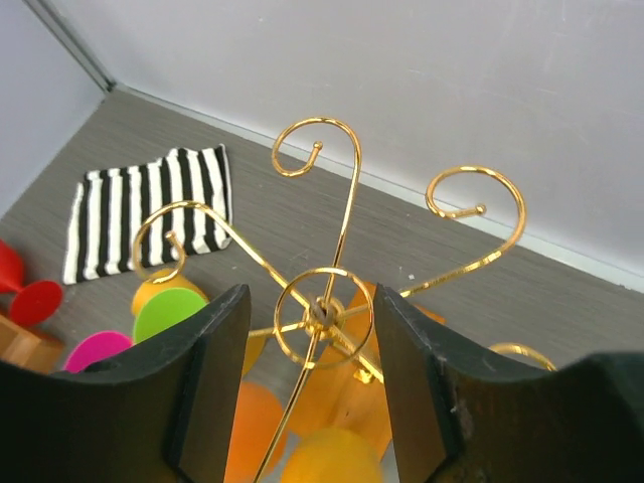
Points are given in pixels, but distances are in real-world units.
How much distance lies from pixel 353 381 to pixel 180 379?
1.463ft

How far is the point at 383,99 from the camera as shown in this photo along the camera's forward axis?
0.478 meters

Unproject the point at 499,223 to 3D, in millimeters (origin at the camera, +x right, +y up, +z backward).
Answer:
(261, 32, -562)

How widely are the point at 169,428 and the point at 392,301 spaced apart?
0.073 metres

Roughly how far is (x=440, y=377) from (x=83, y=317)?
2.200ft

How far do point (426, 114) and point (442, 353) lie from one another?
433 mm

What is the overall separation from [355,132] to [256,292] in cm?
27.2

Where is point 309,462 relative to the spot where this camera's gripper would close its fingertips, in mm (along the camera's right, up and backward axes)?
(-3, -130, -120)

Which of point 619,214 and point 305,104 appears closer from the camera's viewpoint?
point 619,214

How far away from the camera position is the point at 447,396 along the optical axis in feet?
0.208

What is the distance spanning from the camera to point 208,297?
23.23 inches

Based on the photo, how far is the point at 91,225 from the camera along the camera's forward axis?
0.666 meters

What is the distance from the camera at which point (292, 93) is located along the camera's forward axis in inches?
22.09

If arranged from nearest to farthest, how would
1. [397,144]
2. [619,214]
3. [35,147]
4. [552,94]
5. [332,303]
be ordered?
[332,303] → [552,94] → [619,214] → [397,144] → [35,147]

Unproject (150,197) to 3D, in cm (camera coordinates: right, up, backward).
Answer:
(-28.3, 8.2, -67.1)

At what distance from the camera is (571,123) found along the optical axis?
1.229 ft

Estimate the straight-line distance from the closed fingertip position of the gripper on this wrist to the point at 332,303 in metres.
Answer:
0.076

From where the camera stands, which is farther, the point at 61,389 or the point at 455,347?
the point at 455,347

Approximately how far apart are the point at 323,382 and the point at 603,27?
0.442 metres

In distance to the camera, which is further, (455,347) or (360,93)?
(360,93)

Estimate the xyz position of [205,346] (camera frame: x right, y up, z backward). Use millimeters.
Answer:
(-25, -22, -88)

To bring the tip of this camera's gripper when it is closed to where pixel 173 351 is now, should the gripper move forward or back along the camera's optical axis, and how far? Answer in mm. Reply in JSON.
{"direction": "back", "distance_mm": 66}

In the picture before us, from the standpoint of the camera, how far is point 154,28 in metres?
0.592

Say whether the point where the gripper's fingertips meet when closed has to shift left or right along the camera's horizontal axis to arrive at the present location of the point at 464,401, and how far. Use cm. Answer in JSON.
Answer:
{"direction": "right", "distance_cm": 2.3}

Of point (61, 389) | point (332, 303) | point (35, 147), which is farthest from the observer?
point (35, 147)

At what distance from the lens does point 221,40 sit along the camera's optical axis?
53.6 cm

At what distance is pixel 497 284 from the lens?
0.526m
